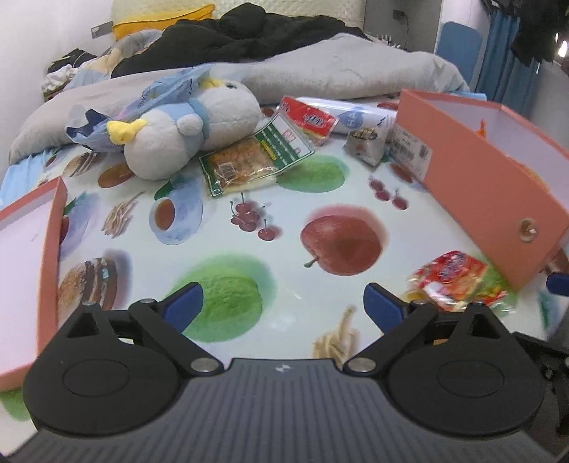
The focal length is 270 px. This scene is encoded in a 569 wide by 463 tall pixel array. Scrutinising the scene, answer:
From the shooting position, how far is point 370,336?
19.9 cm

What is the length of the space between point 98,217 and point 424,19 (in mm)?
2356

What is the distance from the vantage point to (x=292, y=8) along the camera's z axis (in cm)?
141.1

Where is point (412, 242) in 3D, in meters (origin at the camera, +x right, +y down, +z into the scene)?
(0.145, 0.022, 0.278)

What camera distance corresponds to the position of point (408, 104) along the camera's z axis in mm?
337

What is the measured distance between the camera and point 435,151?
1.028 feet

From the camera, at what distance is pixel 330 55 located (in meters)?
0.622

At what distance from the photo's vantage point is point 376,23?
162.3cm

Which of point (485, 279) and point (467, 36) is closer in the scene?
point (485, 279)

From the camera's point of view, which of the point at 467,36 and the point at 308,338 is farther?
the point at 467,36

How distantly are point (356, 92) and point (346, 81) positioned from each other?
37mm

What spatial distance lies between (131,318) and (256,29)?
0.877m

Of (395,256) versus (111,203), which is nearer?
(395,256)

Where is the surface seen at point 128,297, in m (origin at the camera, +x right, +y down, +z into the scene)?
(-0.151, 0.072, 0.218)

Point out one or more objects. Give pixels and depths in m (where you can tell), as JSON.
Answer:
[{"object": "grey blanket", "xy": [338, 71], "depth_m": 0.556}, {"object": "biscuit pack", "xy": [248, 164], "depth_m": 0.351}, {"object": "red sachet", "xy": [307, 119], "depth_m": 0.423}, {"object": "silver packet", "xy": [366, 144], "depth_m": 0.371}, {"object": "plush penguin", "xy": [188, 139], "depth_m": 0.319}, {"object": "orange box lid", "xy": [25, 256]}]

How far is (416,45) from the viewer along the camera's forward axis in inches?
63.19

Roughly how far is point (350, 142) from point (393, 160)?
0.082 metres

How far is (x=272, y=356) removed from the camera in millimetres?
188
